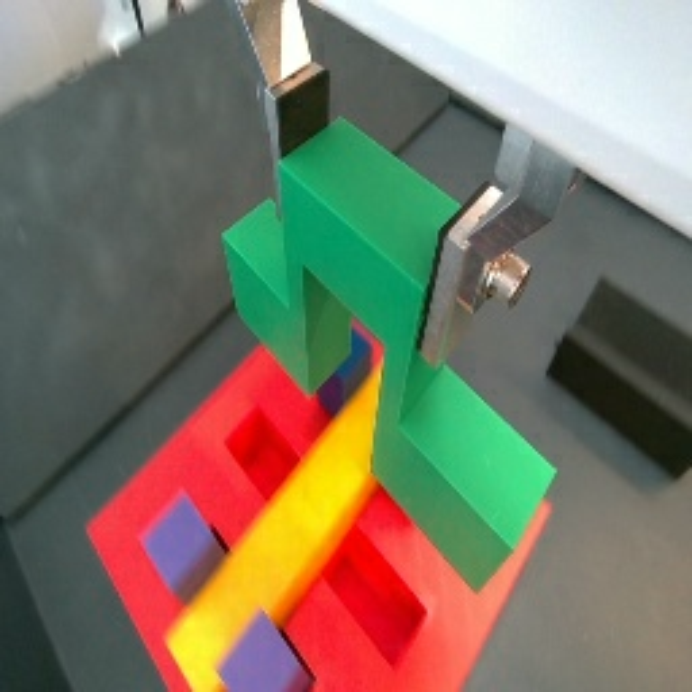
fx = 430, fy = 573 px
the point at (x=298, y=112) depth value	5.9 in
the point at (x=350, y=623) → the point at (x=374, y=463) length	4.1 in
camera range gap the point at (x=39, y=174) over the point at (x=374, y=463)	5.9 in
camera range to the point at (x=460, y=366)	16.1 in
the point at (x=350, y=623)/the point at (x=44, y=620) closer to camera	the point at (x=350, y=623)
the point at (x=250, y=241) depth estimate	8.7 in
